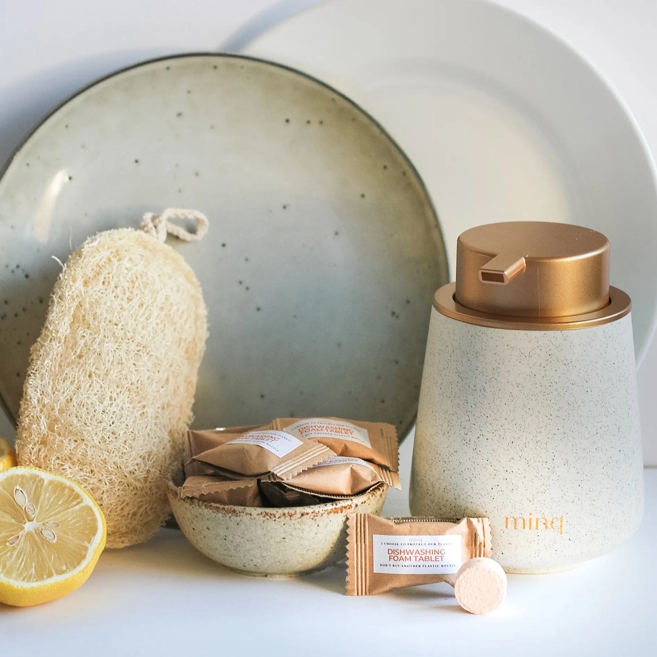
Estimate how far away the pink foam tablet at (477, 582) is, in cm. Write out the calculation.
Edge pixels: (480, 557), (480, 614)
True size ≈ 2.1 cm
Apparent size = 614 − 557 = 57 px
Focal length ≈ 1510 px
Depth = focal length × true size / apparent size = 1510 × 2.1 / 57 = 55.6 cm
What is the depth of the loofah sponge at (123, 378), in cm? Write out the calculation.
Edge pixels: (171, 209), (108, 547)
True size ≈ 13.7 cm
Apparent size = √((171 − 108)² + (547 − 209)²) = 344 px
Depth = focal length × true size / apparent size = 1510 × 13.7 / 344 = 60.1 cm
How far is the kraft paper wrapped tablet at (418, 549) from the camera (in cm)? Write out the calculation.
Edge pixels: (346, 552), (490, 555)
True size ≈ 5.5 cm
Apparent size = √((490 − 346)² + (555 − 552)²) = 144 px
Depth = focal length × true size / apparent size = 1510 × 5.5 / 144 = 57.7 cm
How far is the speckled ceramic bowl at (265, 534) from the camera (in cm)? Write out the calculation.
Edge pixels: (169, 504), (383, 503)
True size ≈ 8.2 cm
Apparent size = √((383 − 169)² + (504 − 503)²) = 214 px
Depth = focal length × true size / apparent size = 1510 × 8.2 / 214 = 57.9 cm
